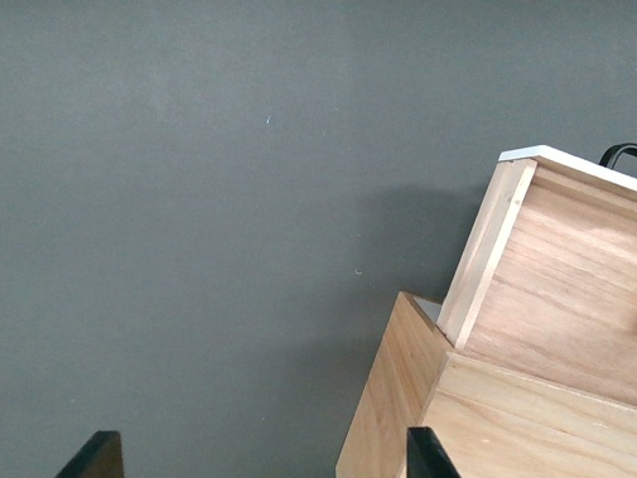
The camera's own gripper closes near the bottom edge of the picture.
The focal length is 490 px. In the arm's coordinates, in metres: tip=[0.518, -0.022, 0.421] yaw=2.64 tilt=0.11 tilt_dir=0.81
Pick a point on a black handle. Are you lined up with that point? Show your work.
Black handle: at (635, 150)
Spot straight below the gripper: (299, 256)
Error right in the image ≈ 0.304 m
Error up in the image ≈ 0.111 m
Image right, in the arm's axes = (cos(yaw), sin(yaw)) = (cos(2.64), sin(2.64)) = (-0.877, 0.481)
Image up, in the arm's axes = (-sin(yaw), cos(yaw)) = (-0.481, -0.877)
Move = error right × image right + error up × image up = 0.304 × (-0.877, 0.481) + 0.111 × (-0.481, -0.877) = (-0.320, 0.049) m
Goal = tip + move = (0.518, -0.022) + (-0.320, 0.049) = (0.198, 0.027) m
Distance to move = √((-0.320)² + 0.049²) = 0.324 m
Lined up (within 0.02 m)? 0.324 ≥ 0.02, so no
